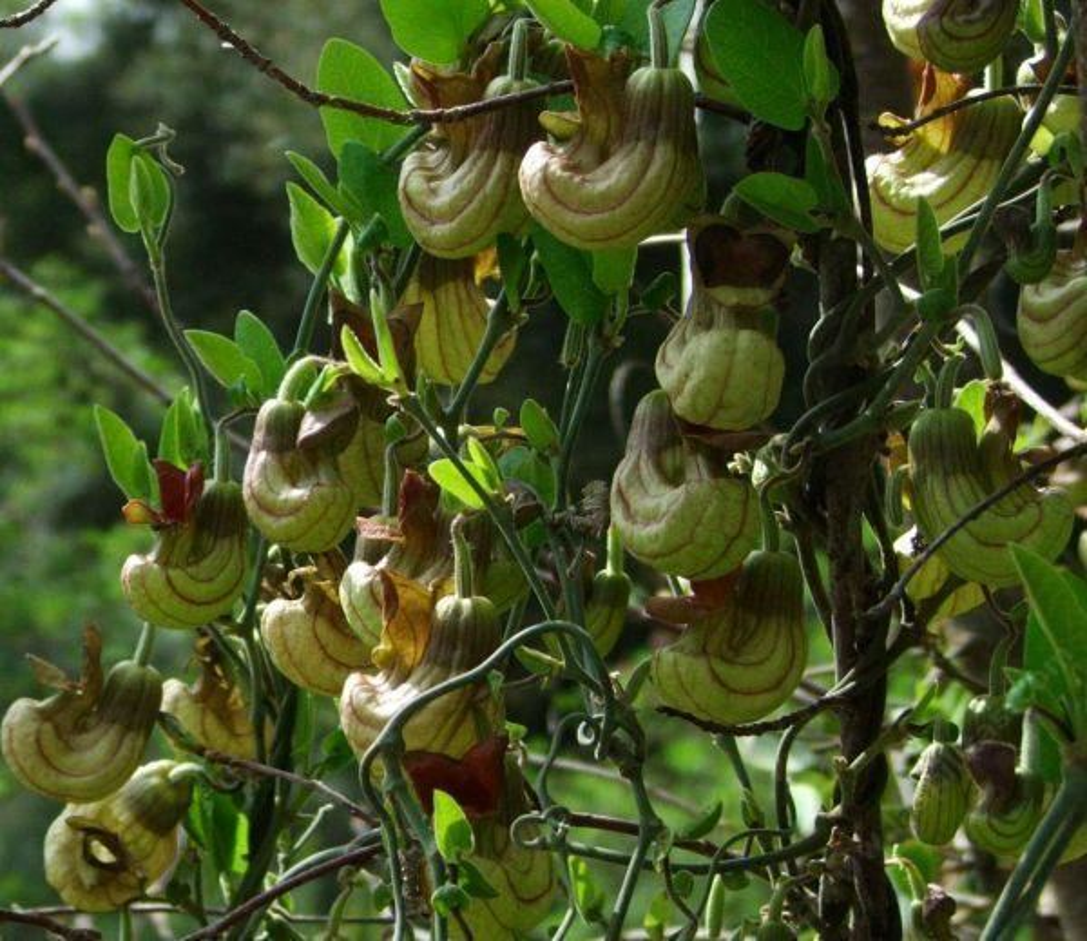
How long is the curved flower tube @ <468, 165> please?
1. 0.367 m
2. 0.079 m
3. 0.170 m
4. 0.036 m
4. 0.036 m
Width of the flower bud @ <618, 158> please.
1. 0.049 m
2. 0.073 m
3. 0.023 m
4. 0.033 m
4. 0.033 m
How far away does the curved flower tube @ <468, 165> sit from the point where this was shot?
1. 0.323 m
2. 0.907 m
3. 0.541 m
3. 0.541 m
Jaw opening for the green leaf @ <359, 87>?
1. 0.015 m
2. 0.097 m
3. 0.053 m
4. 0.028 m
1. 0.015 m
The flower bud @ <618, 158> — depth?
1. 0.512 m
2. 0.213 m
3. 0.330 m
1. 0.512 m
